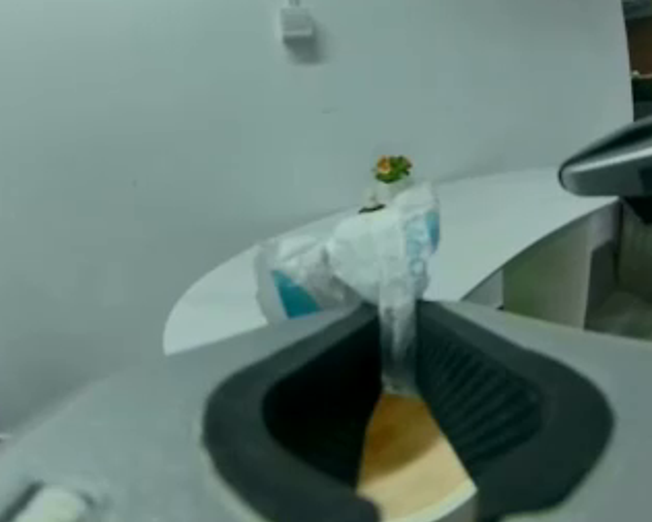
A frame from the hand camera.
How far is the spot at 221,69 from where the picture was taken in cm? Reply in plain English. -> Roughly 71.4 cm from the viewpoint.
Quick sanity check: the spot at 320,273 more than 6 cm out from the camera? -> Yes.
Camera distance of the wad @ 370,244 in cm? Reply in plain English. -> Its depth is about 10.7 cm.
